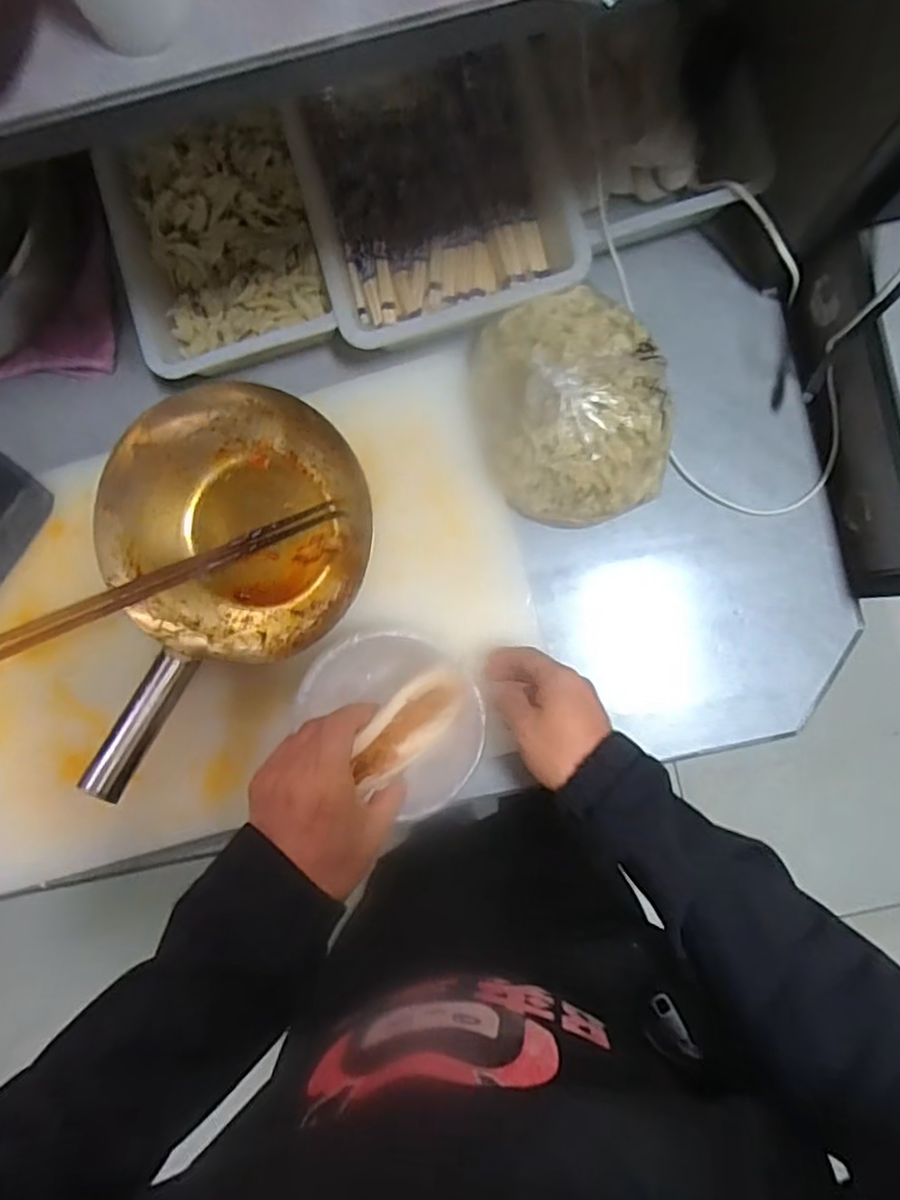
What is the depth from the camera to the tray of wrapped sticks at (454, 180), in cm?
55.1
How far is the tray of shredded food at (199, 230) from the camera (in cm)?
56.4
